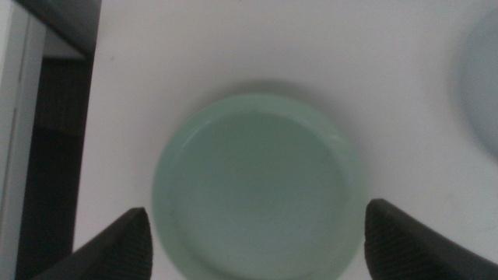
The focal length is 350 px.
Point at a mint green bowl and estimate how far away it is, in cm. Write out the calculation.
Position in the image: (257, 187)
Opposite edges: (152, 186), (366, 186)
Size in the image = 366 - 152 = 214 px
True size: about 18.9 cm
Depth = focal length * true size / size in the image = 350 * 18.9 / 214 = 30.9 cm
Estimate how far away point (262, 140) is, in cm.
32.2
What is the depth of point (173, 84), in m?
0.333
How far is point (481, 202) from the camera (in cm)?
30.9
